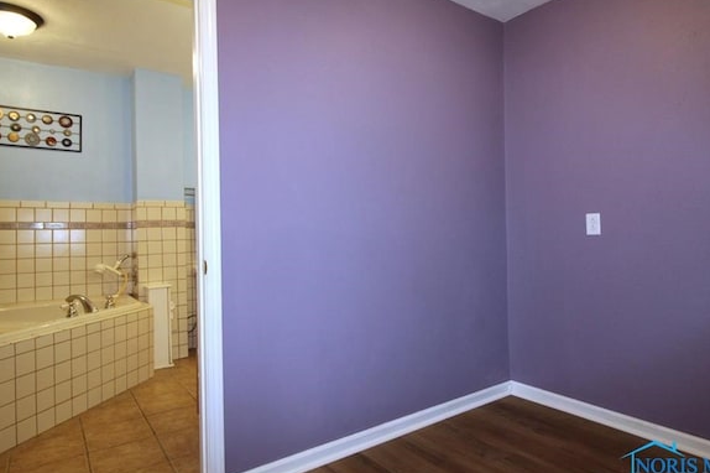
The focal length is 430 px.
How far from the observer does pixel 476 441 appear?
2.12 m

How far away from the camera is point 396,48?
2.27 metres

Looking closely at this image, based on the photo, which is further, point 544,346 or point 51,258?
point 51,258

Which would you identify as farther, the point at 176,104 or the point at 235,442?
the point at 176,104

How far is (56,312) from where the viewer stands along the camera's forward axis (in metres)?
3.36

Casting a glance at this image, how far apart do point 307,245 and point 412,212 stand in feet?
2.17

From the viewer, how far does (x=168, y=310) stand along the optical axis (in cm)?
362

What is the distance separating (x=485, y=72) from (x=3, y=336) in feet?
10.3

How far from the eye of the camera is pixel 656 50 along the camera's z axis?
2.05 metres

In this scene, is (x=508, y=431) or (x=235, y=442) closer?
(x=235, y=442)

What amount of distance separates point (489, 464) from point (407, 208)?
128 cm

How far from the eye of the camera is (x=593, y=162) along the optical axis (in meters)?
2.30

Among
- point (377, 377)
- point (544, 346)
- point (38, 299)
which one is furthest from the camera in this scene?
point (38, 299)

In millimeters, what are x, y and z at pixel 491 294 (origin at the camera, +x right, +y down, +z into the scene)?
(865, 363, 2683)

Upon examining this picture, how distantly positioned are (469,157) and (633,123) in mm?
854

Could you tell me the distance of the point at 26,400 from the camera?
7.92 feet

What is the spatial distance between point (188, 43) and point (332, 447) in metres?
2.90

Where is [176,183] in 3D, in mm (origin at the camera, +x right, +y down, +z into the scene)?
(-1598, -471, 3888)

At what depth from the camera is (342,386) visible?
6.76 feet

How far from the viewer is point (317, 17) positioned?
200 cm

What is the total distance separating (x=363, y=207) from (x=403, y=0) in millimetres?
1152

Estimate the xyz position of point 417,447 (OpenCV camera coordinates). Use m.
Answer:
(0.31, 1.03, 2.08)

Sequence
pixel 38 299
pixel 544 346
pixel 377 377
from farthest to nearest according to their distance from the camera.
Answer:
pixel 38 299 > pixel 544 346 > pixel 377 377
